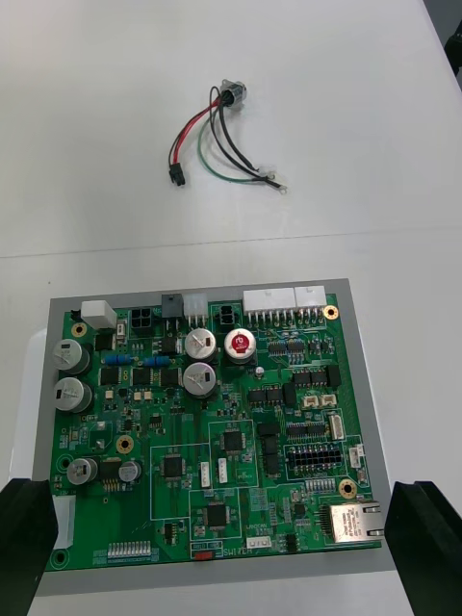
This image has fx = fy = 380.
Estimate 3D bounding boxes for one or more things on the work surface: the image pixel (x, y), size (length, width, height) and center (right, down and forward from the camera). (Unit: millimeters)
1. wire harness with connector: [231, 94], [190, 128, 23], [-22, -217, 472] mm

